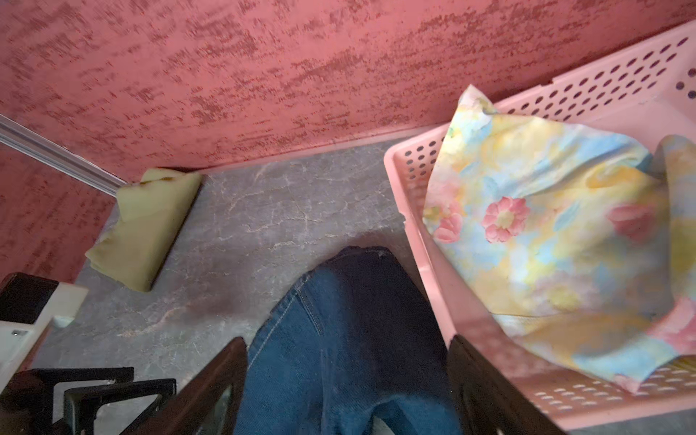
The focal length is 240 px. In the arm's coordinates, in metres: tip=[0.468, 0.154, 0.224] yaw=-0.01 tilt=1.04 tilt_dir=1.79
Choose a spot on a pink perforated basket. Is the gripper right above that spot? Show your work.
Pink perforated basket: at (430, 285)
Spot straight below the gripper: (413, 362)
Gap right in the image ≈ 0.032 m
Gap up in the image ≈ 0.051 m
Image right, in the arm's axes = (cos(yaw), sin(yaw)) = (cos(-0.01), sin(-0.01)) = (1.000, -0.010)
Image up, in the arm's axes = (-sin(yaw), cos(yaw)) = (0.010, 1.000)
Move = gap right × image right + gap up × image up = 0.032 × (1.000, -0.010) + 0.051 × (0.010, 1.000) = (0.033, 0.051) m
Target = tip + move = (0.468, 0.154) + (0.033, 0.051) = (0.501, 0.205) m
Length of the move = √(0.033² + 0.051²) = 0.061 m
Lined up (within 0.02 m)? 0.061 ≥ 0.02, so no
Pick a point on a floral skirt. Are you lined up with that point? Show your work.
Floral skirt: at (546, 233)
Spot straight below the gripper: (413, 362)
Gap right in the image ≈ 0.142 m
Gap up in the image ≈ 0.097 m
Image right, in the arm's axes = (cos(yaw), sin(yaw)) = (cos(-0.01), sin(-0.01)) = (1.000, -0.010)
Image up, in the arm's axes = (-sin(yaw), cos(yaw)) = (0.010, 1.000)
Move = gap right × image right + gap up × image up = 0.142 × (1.000, -0.010) + 0.097 × (0.010, 1.000) = (0.143, 0.096) m
Target = tip + move = (0.468, 0.154) + (0.143, 0.096) = (0.611, 0.250) m
Length of the move = √(0.143² + 0.096²) = 0.172 m
Lined up (within 0.02 m)? 0.172 ≥ 0.02, so no
